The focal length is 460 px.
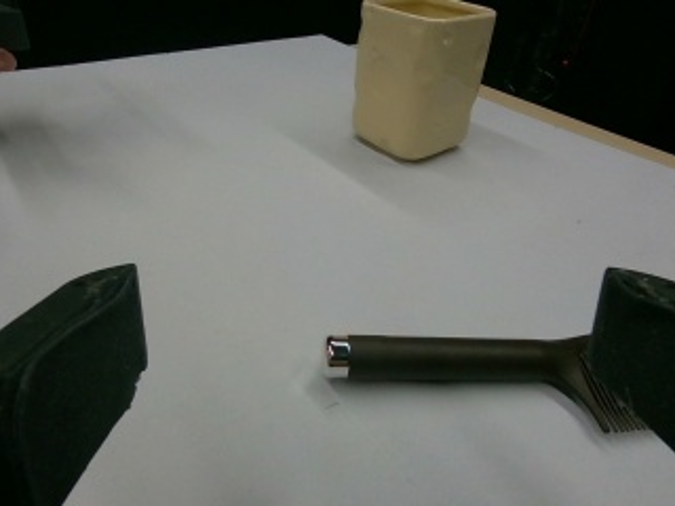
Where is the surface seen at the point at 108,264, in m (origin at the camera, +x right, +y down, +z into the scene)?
(-0.131, 0.007, 0.258)

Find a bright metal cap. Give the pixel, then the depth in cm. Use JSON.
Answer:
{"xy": [336, 351], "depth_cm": 19.1}

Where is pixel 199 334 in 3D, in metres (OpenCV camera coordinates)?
(-0.067, 0.040, 0.222)

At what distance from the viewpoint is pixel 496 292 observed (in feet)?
0.85

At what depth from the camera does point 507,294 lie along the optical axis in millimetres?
258

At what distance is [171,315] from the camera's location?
23.0cm

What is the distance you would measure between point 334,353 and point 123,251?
15.3cm

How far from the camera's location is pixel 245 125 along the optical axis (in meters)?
0.42

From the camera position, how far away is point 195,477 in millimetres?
168

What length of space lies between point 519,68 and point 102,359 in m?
2.12

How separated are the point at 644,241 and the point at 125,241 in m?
0.33

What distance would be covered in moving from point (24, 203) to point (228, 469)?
0.24 metres

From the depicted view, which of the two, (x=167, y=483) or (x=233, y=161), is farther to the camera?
(x=233, y=161)

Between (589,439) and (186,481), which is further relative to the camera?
(589,439)

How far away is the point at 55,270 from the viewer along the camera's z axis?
0.822 feet

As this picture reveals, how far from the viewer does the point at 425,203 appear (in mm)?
330

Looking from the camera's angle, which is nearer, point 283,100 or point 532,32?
point 283,100

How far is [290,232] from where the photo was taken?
29.2 cm
